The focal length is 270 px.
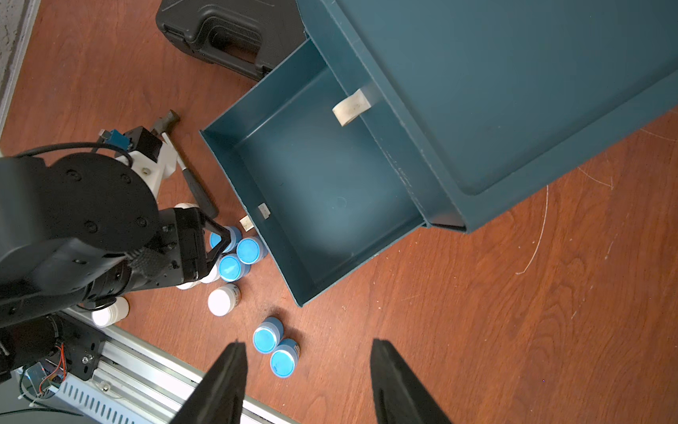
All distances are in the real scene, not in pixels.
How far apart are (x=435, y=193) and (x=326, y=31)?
4.63 inches

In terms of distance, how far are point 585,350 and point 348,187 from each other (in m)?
0.329

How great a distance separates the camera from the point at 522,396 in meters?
0.346

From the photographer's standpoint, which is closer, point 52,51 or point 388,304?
point 388,304

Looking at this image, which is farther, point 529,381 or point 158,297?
point 158,297

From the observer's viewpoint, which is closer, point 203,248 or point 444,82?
point 444,82

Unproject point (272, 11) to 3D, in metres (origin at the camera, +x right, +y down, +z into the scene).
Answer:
(-0.080, -0.224, 0.310)

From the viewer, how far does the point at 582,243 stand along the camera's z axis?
0.344 m

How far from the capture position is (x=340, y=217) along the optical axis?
1.082 ft

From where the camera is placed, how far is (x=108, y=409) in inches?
14.77

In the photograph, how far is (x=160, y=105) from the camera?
388mm

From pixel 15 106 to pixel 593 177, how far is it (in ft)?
2.890

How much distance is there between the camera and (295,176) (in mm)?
336

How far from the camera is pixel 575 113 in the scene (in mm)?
137

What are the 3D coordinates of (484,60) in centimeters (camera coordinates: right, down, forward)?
(7.2, -7.1, 14.1)

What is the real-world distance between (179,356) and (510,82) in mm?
474

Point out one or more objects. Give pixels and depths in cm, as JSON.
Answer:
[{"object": "drawer", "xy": [314, 187], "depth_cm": 33.3}]

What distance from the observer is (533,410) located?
1.132 feet
